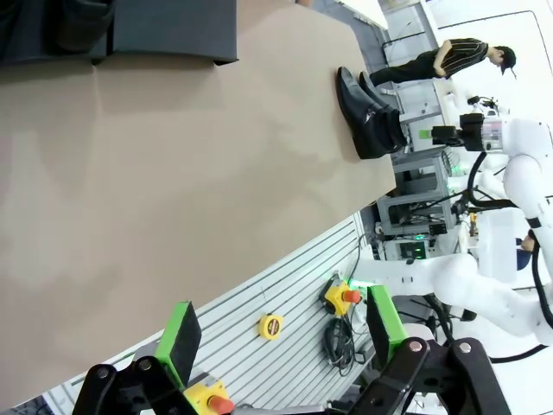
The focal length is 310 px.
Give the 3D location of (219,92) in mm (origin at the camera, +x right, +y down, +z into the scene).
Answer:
(-100, -209, 510)

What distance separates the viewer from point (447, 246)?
8.618ft

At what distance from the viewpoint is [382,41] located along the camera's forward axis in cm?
363.8

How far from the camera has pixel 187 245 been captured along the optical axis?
17.51 inches

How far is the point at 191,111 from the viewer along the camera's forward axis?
1.529 ft

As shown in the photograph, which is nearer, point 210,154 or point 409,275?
point 210,154

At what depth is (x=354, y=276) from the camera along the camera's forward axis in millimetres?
975

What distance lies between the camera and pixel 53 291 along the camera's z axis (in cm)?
29.5

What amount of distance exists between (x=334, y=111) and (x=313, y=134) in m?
0.139

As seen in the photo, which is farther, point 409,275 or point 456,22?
point 456,22

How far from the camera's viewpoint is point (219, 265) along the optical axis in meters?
0.482

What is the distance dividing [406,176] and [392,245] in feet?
2.267

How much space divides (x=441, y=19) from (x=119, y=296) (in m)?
4.170

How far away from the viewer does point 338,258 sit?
0.971 meters

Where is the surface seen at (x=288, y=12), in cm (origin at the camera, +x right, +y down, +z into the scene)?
(2.7, -50.5, 68.1)

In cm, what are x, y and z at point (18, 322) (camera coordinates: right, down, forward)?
(-29.6, 12.5, 25.5)

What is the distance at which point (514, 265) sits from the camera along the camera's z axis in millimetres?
2086

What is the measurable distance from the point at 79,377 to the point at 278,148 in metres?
0.566

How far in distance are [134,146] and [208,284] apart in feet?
0.754

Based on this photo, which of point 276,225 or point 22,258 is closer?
point 22,258

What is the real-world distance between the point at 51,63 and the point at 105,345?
0.372m

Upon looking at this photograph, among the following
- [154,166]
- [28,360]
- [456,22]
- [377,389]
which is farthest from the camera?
[456,22]

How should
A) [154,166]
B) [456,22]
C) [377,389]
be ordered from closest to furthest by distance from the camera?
1. [377,389]
2. [154,166]
3. [456,22]
